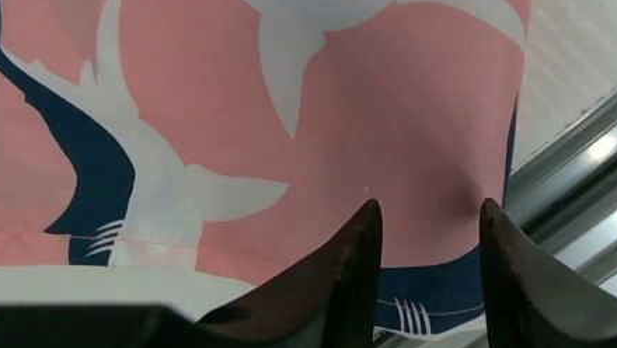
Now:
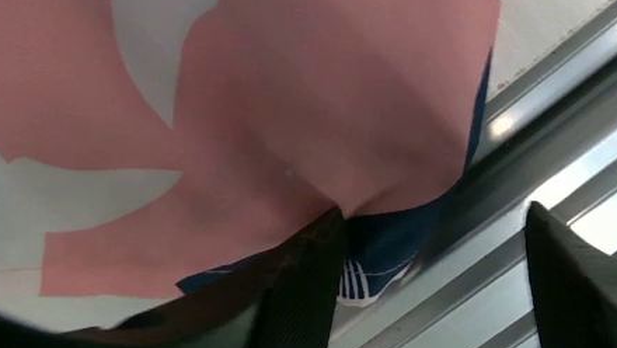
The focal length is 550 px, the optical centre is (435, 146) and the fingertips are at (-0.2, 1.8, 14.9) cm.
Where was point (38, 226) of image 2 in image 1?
[199, 215]
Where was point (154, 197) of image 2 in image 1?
[271, 203]
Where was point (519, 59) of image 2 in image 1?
[595, 88]
